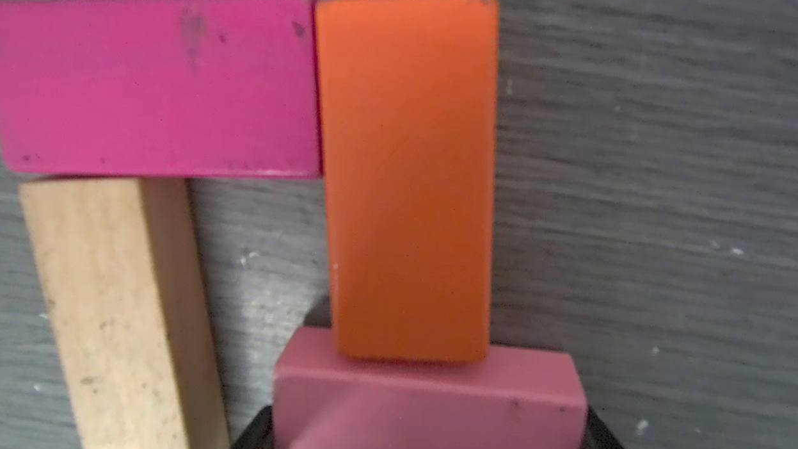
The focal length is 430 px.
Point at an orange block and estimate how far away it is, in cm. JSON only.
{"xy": [405, 53], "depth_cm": 6.8}
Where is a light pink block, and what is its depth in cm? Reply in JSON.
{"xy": [456, 437], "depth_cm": 8.2}
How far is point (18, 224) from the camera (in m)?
0.098
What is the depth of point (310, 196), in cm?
9.0
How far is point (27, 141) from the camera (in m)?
0.077
